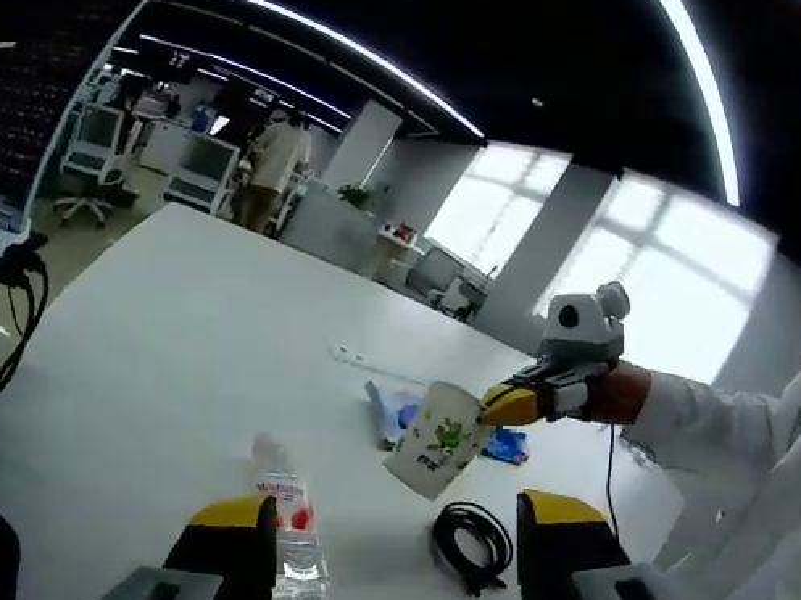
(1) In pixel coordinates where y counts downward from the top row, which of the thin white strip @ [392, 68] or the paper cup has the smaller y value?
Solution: the thin white strip
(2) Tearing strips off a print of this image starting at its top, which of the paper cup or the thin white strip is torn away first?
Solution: the thin white strip
